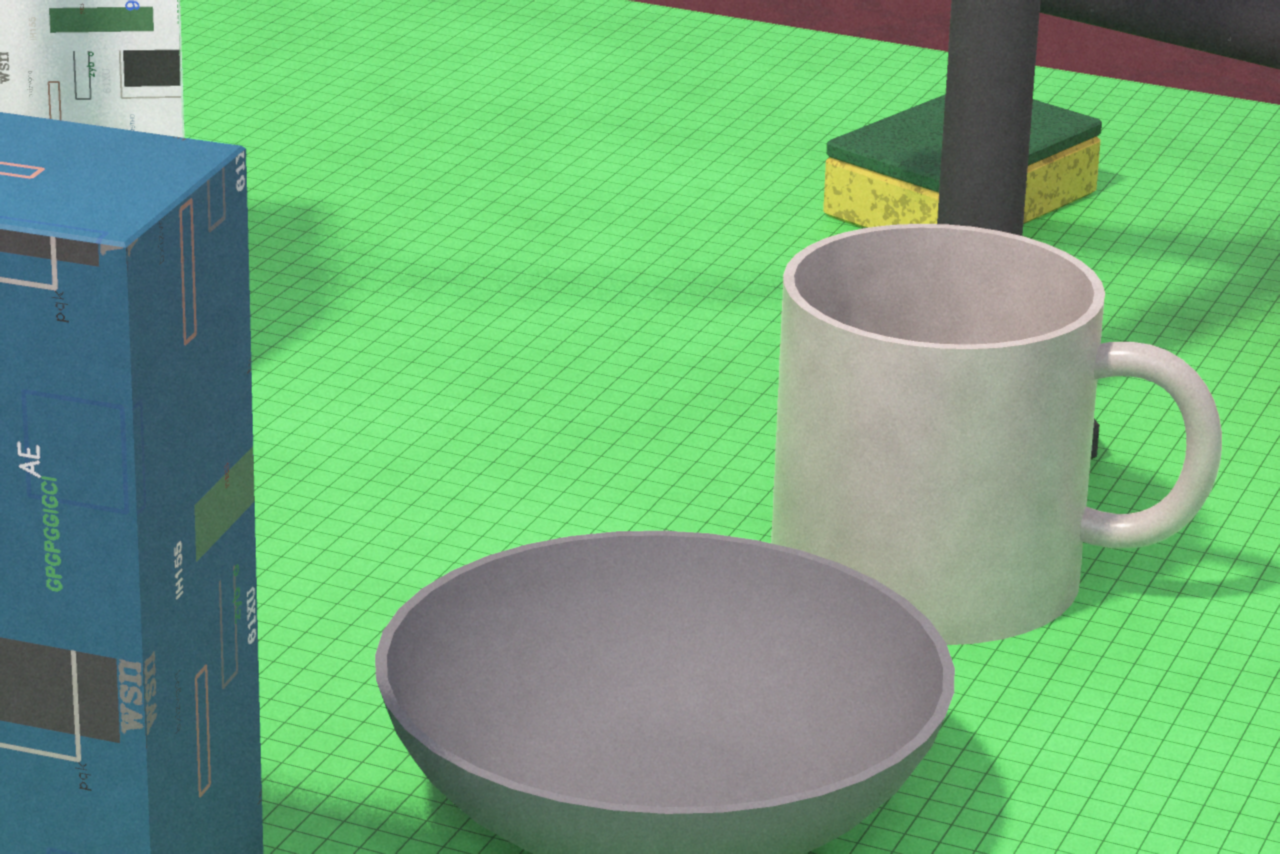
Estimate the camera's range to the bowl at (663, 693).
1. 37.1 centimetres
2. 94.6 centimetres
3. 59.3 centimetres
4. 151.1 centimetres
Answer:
2. 94.6 centimetres
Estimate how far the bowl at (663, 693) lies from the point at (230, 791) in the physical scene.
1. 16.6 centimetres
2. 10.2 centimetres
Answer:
1. 16.6 centimetres
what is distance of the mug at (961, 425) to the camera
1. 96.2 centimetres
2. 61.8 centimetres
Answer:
1. 96.2 centimetres
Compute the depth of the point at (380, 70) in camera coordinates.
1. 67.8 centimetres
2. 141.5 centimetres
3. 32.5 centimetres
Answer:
2. 141.5 centimetres
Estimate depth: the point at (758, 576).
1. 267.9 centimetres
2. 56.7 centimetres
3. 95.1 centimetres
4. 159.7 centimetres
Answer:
3. 95.1 centimetres
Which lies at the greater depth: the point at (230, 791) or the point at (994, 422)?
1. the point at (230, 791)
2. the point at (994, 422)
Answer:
2. the point at (994, 422)
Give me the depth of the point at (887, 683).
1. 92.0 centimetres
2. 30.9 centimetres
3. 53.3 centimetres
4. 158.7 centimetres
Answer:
1. 92.0 centimetres
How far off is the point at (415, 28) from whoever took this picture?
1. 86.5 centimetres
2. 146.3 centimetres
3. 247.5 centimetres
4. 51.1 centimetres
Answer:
2. 146.3 centimetres
